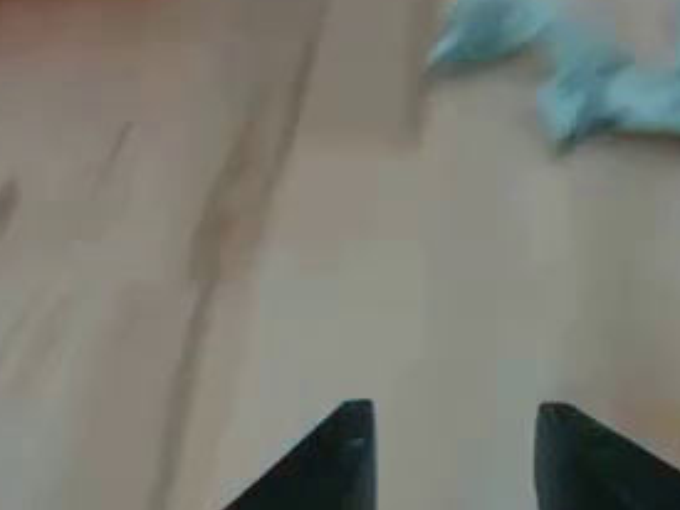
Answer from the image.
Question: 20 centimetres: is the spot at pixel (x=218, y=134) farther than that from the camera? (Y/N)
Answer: Y

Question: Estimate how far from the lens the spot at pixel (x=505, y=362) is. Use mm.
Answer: 223 millimetres

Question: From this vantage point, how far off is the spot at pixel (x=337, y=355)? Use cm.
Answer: 22.5 centimetres

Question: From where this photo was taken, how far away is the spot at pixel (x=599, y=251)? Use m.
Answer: 0.244 metres

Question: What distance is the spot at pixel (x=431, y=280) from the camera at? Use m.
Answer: 0.239 metres

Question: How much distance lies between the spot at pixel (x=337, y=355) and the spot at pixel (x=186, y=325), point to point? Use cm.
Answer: 4.4 centimetres

